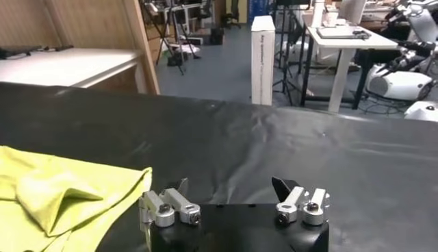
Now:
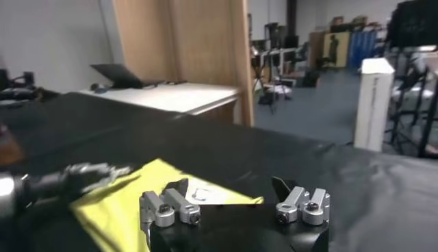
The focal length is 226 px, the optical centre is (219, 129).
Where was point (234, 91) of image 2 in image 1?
[132, 55]
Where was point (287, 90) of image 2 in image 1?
[195, 49]
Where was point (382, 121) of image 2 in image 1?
[270, 75]
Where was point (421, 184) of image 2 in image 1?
[286, 128]
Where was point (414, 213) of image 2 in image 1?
[278, 153]
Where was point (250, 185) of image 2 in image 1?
[144, 156]
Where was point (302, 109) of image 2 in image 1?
[211, 67]
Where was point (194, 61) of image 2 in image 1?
[78, 20]
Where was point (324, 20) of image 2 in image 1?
out of view
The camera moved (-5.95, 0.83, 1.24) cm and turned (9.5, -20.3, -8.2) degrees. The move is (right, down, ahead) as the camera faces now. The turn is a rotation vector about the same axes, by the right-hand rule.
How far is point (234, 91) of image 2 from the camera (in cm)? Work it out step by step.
Match in image 1: (132, 55)
Lens distortion: small
Without the rotation = (132, 55) rotated by (-9.5, 20.3, 8.2) degrees = (225, 93)
Disparity in x = 225 - 234 = -9 px, too small to triangulate
Depth by eye ≈ 136.6 cm
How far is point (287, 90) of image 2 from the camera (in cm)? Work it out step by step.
Match in image 1: (195, 49)
Lens distortion: small
Without the rotation = (195, 49) rotated by (-9.5, 20.3, 8.2) degrees = (285, 91)
Disparity in x = 285 - 287 = -2 px, too small to triangulate
Depth by eye ≈ 467.7 cm
